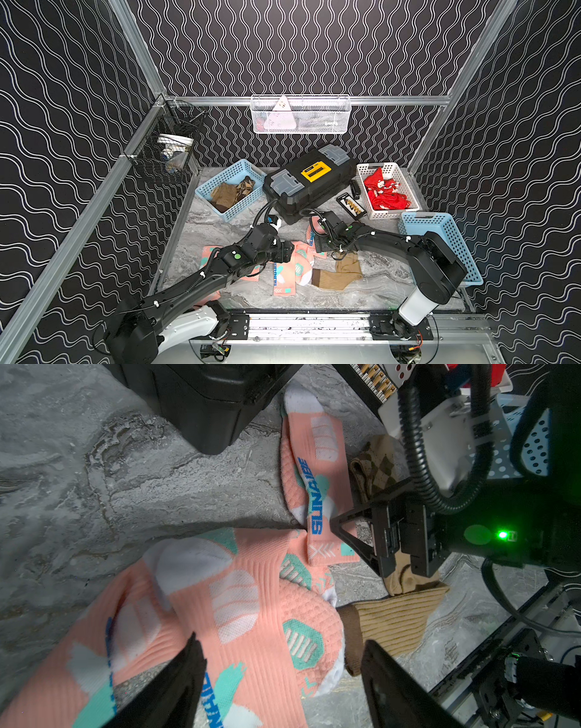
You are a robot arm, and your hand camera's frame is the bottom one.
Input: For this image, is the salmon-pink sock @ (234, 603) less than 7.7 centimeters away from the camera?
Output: No.
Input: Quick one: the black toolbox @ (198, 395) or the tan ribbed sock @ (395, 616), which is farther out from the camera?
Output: The tan ribbed sock is the more distant one.
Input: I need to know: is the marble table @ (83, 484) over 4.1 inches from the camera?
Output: Yes.
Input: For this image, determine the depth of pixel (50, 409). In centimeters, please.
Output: 17.7 centimeters from the camera.
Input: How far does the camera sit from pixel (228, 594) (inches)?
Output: I'd say 7.4 inches.
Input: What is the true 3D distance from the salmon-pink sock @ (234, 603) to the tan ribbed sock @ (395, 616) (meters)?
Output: roughly 0.210 meters
